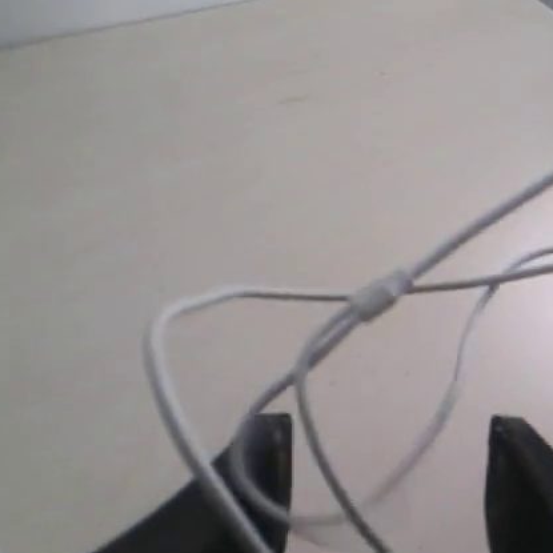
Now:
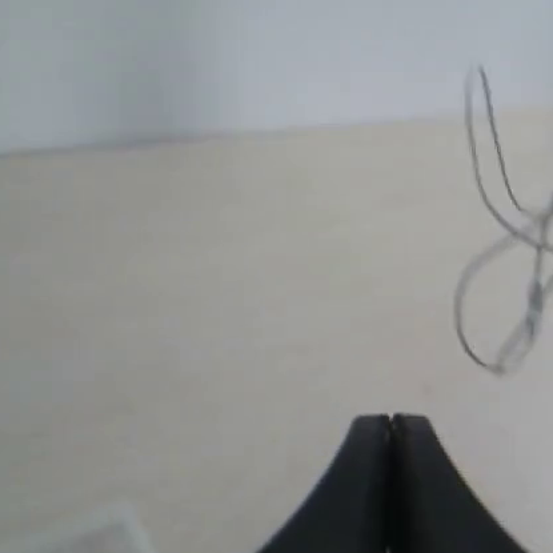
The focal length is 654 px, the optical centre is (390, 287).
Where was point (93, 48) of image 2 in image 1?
out of view
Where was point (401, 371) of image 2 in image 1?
[299, 312]
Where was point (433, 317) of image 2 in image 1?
[331, 239]
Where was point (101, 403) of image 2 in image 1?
out of view
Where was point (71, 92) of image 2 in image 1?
out of view
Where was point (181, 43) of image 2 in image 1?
out of view
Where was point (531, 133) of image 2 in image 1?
out of view
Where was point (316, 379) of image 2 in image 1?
[205, 335]
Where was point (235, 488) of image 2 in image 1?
[125, 484]
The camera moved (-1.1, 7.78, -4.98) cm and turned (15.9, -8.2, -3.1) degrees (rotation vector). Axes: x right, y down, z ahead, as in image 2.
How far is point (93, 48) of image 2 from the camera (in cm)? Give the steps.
In image 1: out of view, so can't triangulate
Depth by eye ≈ 54.7 cm
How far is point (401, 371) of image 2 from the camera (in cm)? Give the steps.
In image 1: (299, 312)
Lens distortion: small
Without the rotation = (299, 312) rotated by (-15.9, 8.2, 3.1) degrees = (385, 497)
Shift in y = 497 − 371 = 126 px
Pixels from centre = 497 − 287 = 210 px
Depth = (focal length × move down − pixels from centre × move ahead) / shift = (654 × 7.78 − 210 × (-4.98)) / 126 = (5088.12 − (-1045.8)) / 126 = 6133.92 / 126 = 48.7 cm
